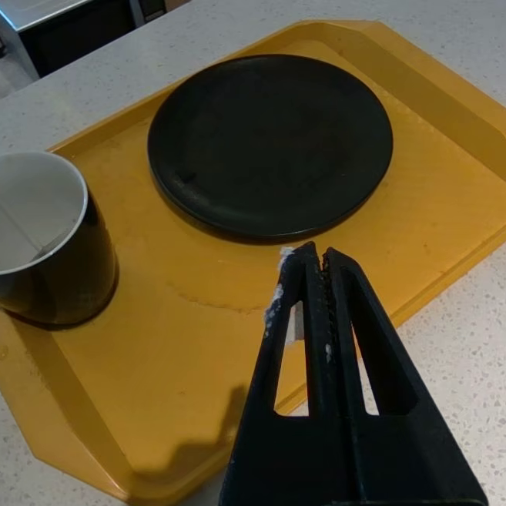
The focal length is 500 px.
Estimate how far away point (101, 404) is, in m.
0.334
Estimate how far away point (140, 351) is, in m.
0.352
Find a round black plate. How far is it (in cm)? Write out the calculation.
Pixel: (271, 137)
Endpoints: (148, 158), (391, 136)
Apparent size = √((391 − 148)² + (158 − 136)²) = 244 px
Actual size ≈ 20.7 cm
Depth = focal length × actual size / apparent size = 500 × 20.7 / 244 = 42.4 cm
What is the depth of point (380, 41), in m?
0.475
